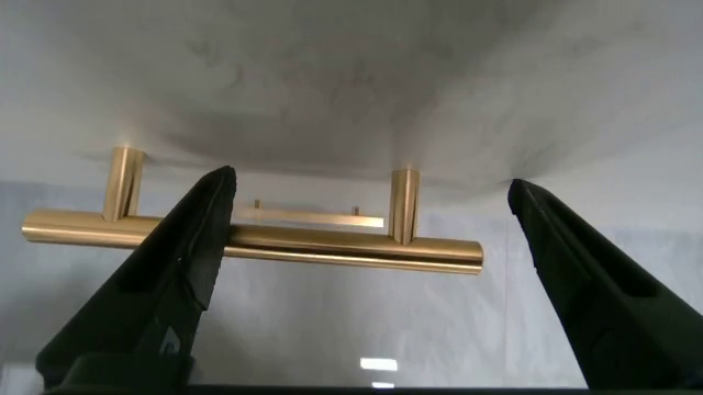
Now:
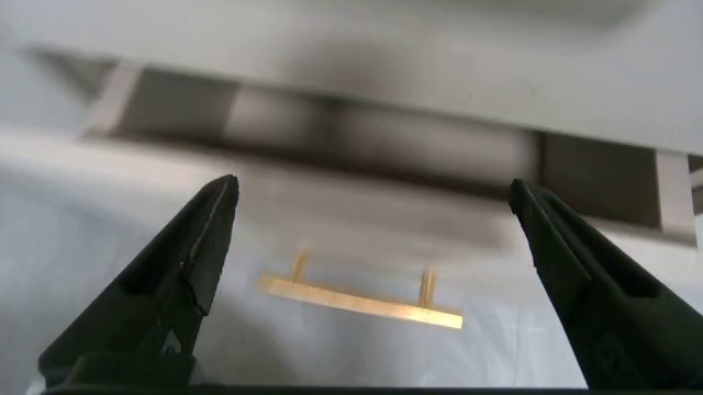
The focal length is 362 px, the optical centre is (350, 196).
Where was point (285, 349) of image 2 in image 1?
[231, 326]
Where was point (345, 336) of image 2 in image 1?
[303, 302]
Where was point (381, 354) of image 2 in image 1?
[349, 318]
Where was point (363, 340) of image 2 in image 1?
[325, 304]
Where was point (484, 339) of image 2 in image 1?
[469, 286]
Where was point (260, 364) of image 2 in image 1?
[203, 348]
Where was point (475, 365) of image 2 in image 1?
[459, 316]
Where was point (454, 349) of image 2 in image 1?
[434, 301]
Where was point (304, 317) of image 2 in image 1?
[250, 286]
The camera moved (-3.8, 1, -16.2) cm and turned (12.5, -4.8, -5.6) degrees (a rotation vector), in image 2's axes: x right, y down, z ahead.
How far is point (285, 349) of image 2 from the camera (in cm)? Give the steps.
In image 1: (231, 326)
Lens distortion: small
Without the rotation = (231, 326) rotated by (-12.5, 4.8, 5.6) degrees = (236, 407)
Shift in y = 407 - 349 = 58 px
Pixels from centre = 407 - 196 = 211 px
Depth = (focal length · move down - pixels from centre · move ahead) / shift = (362 · 1 - 211 · (-16.2)) / 58 = (362 - (-3418.2)) / 58 = 3780.2 / 58 = 65.2 cm
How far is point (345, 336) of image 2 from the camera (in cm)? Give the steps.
In image 1: (303, 302)
Lens distortion: small
Without the rotation = (303, 302) rotated by (-12.5, 4.8, 5.6) degrees = (316, 389)
Shift in y = 389 - 336 = 53 px
Pixels from centre = 389 - 196 = 193 px
Depth = (focal length · move down - pixels from centre · move ahead) / shift = (362 · 1 - 193 · (-16.2)) / 53 = (362 - (-3126.6)) / 53 = 3488.6 / 53 = 65.8 cm
